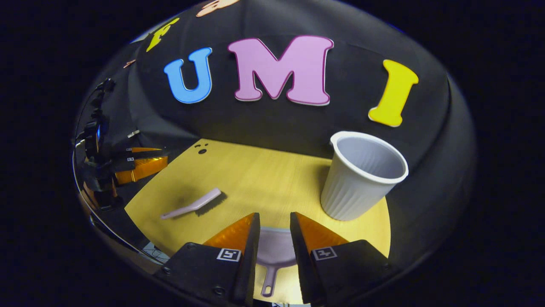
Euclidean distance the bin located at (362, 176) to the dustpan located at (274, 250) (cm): 29.7
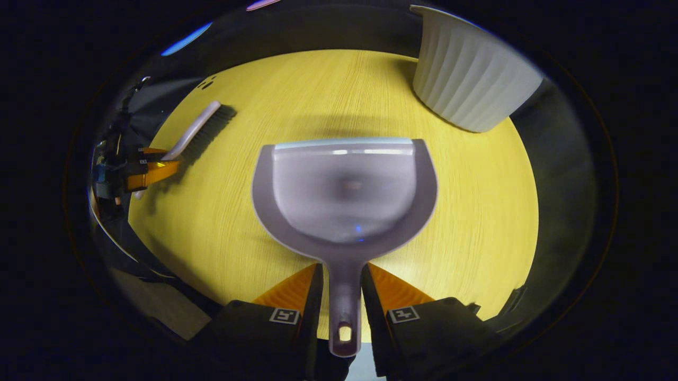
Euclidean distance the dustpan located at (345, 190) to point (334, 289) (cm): 10.5
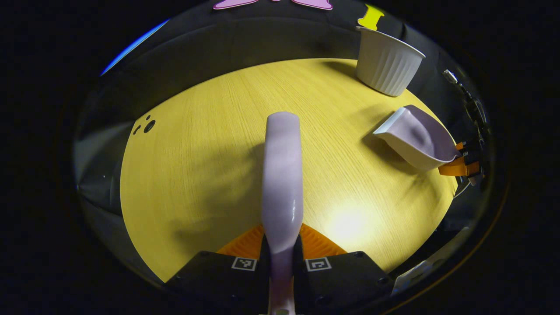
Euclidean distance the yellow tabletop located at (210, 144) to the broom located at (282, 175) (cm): 18.2
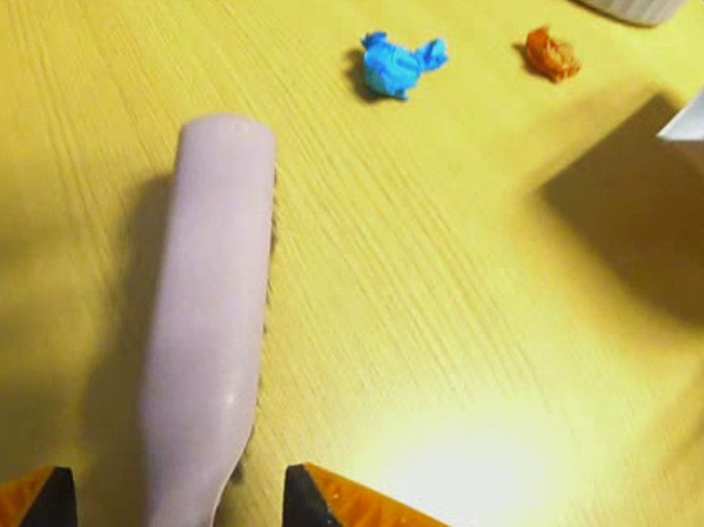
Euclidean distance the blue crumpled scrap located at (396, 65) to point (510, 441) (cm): 19.9
